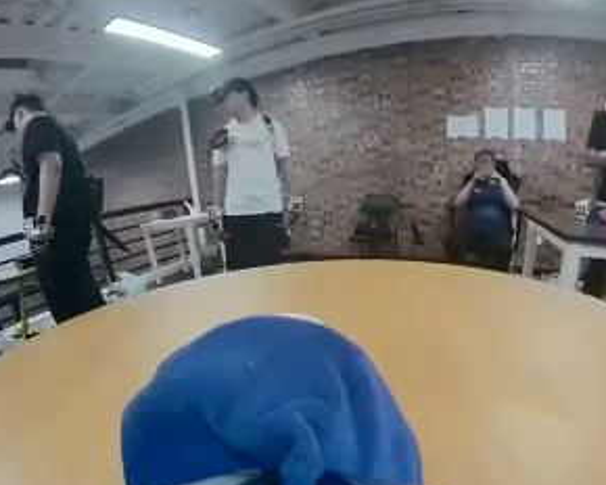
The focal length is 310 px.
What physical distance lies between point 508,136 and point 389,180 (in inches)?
48.41

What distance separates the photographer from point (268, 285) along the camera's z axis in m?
0.59

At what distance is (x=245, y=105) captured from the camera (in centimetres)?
193.1

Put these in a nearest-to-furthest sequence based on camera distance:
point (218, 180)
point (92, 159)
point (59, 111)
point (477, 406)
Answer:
point (477, 406), point (218, 180), point (59, 111), point (92, 159)

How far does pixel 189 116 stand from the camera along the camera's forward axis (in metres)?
4.26

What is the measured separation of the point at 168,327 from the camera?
444mm

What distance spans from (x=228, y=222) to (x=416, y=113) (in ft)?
7.30

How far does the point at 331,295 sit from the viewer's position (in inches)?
20.19

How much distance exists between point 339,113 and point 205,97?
1.84 m

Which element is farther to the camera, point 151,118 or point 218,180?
point 151,118

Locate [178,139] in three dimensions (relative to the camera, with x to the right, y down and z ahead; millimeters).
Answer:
(-1748, -1525, 4450)

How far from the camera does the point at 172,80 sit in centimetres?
410.3

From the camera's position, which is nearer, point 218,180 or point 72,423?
point 72,423

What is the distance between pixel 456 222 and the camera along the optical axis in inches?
101.69

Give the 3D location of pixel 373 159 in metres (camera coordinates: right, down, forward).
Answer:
(0.726, -0.879, 3.367)

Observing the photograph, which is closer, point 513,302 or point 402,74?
point 513,302

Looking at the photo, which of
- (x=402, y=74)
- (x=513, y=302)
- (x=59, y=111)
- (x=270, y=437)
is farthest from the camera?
(x=59, y=111)

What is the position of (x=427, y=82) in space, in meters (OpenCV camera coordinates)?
(1.189, -1.601, 2.985)

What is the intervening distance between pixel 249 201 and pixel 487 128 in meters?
2.36

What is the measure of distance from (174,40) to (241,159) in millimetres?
1529

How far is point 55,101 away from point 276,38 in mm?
2736

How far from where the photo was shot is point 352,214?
356.7 cm

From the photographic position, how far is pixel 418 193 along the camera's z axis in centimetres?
319.4
